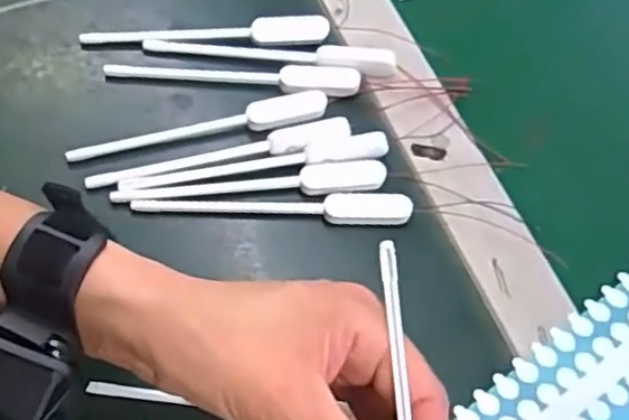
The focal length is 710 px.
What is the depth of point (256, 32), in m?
0.417
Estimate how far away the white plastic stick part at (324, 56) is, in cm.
41.0
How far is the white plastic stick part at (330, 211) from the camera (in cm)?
37.7
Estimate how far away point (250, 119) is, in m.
0.393
